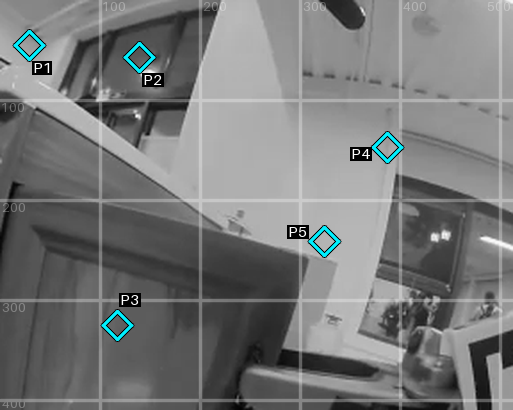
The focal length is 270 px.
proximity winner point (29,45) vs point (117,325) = point (117,325)
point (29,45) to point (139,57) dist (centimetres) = 299
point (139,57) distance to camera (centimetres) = 441
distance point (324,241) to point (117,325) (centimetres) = 261
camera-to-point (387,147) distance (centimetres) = 283
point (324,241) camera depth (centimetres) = 268
